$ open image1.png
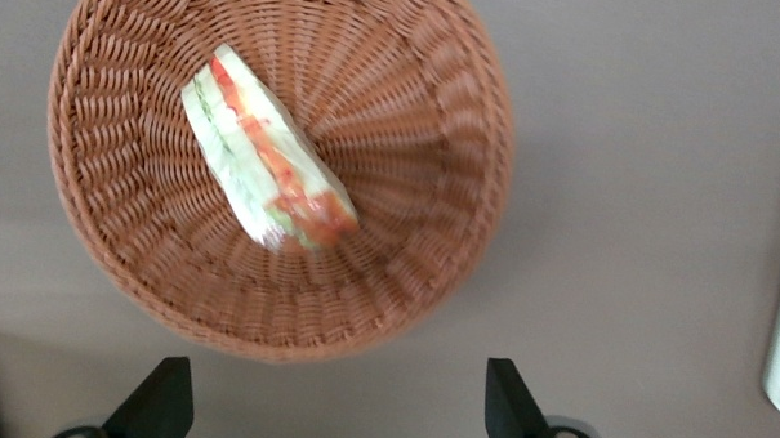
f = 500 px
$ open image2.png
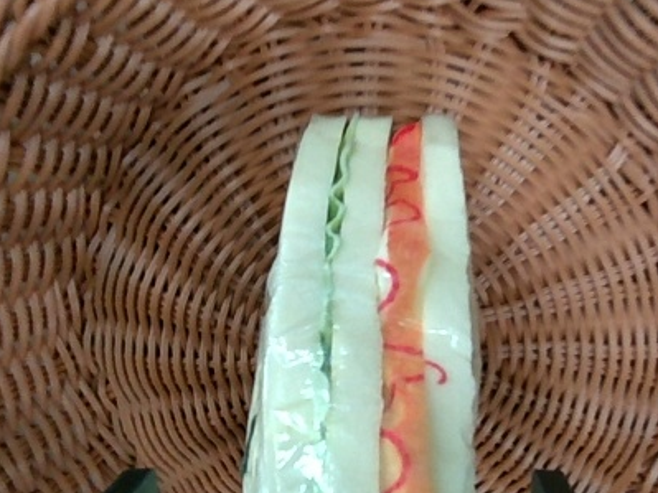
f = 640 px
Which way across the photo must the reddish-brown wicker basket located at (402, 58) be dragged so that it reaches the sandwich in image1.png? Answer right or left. Left.
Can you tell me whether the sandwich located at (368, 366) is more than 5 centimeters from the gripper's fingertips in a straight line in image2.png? No.
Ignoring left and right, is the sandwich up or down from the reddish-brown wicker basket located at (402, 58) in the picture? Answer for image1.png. Down.
